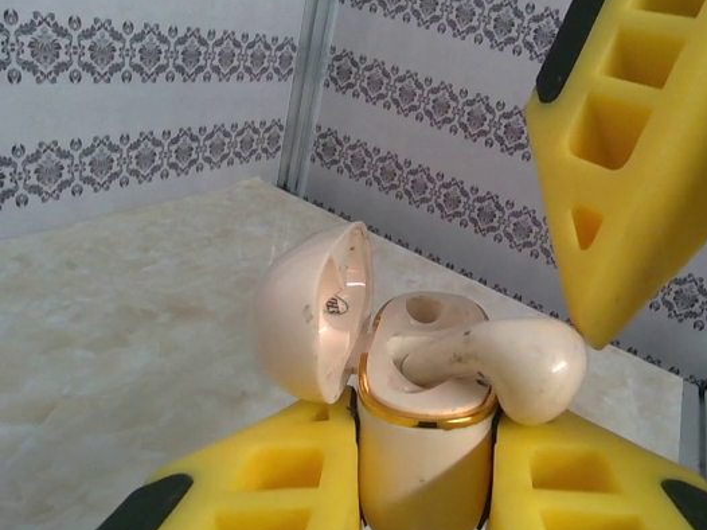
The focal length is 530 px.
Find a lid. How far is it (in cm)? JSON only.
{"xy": [315, 293], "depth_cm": 7.5}
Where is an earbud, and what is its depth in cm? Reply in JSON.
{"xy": [530, 358], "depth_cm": 7.0}
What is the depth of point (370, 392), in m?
0.078
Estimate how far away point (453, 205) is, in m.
0.825
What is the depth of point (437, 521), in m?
0.076
